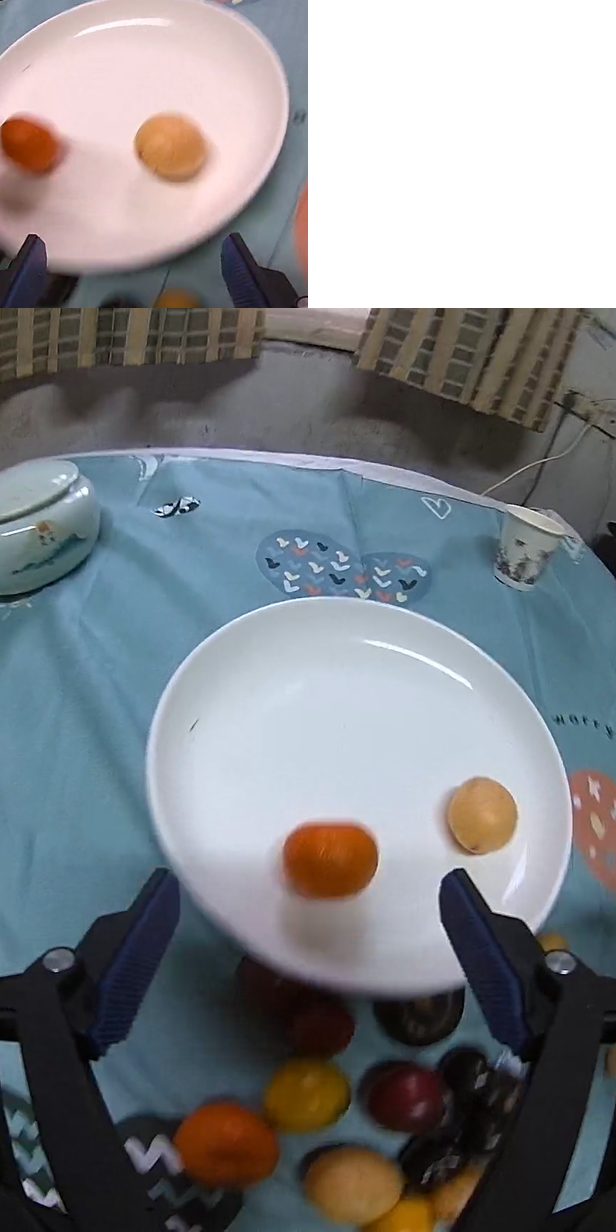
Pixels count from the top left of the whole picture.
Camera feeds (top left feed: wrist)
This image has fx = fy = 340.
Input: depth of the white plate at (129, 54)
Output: Maybe 293 mm.
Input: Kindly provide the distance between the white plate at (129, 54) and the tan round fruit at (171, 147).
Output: My estimate is 130 mm.
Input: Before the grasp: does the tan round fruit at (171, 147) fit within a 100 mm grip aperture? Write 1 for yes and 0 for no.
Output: 1
